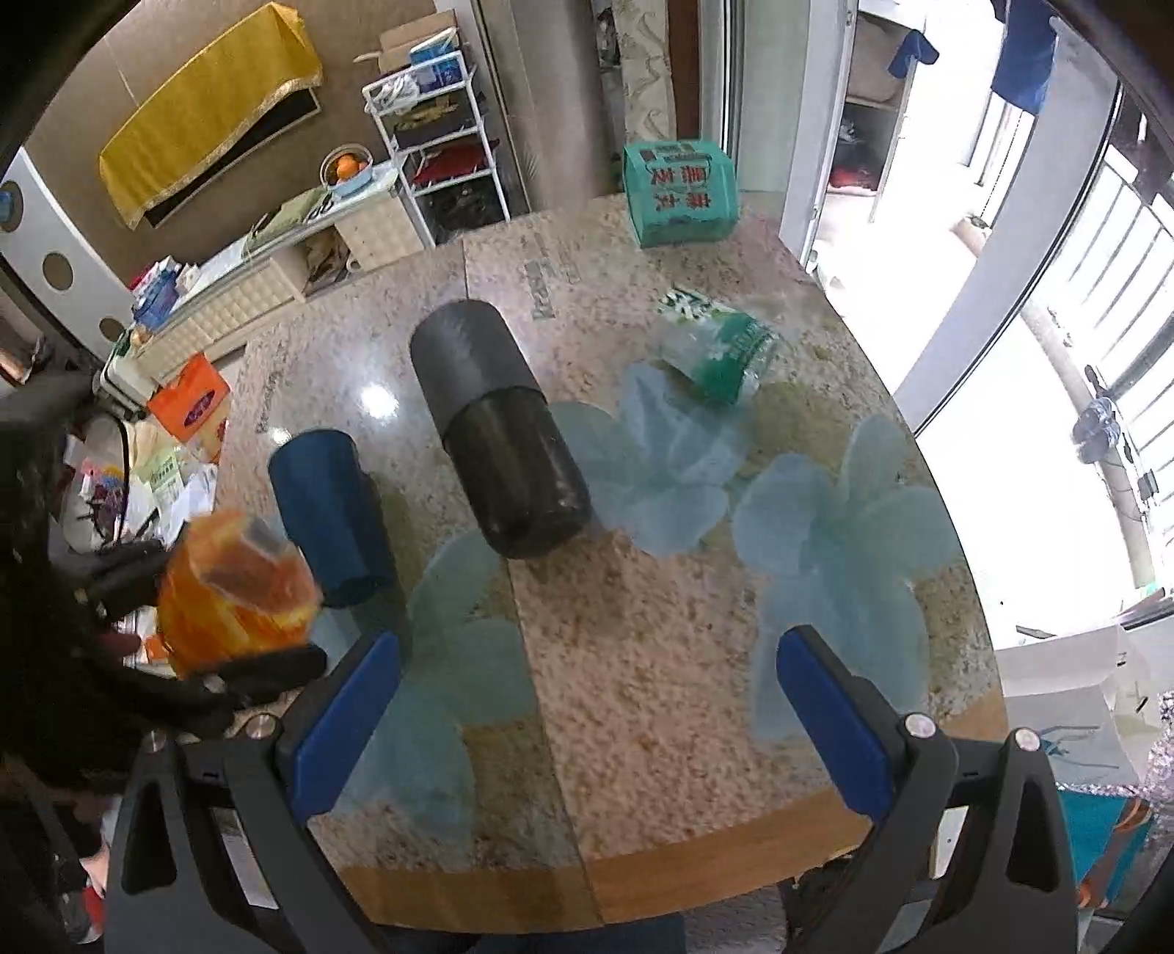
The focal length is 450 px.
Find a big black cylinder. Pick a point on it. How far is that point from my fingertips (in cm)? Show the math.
Where the fingertips would meet: pixel (595, 624), depth ≈ 12.9 cm
Big black cylinder: pixel (499, 425), depth ≈ 25.6 cm
Forward = object depth - fingertip depth = 25.6 - 12.9 = 12.7 cm
Right of the fingertips ≈ -5.4 cm
Down from the fingertips ≈ -8.0 cm
Distance = √(forward² + right² + down²) = √(12.7² + (-5.4)² + (-8.0)²) = 16.0 cm
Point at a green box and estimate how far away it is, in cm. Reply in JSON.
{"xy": [678, 191], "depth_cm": 32.0}
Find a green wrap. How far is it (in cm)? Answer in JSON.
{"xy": [715, 352], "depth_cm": 27.3}
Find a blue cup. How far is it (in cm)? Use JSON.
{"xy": [330, 505], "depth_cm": 26.4}
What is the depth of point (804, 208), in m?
0.795
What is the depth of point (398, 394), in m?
0.365
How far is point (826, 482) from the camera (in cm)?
29.0
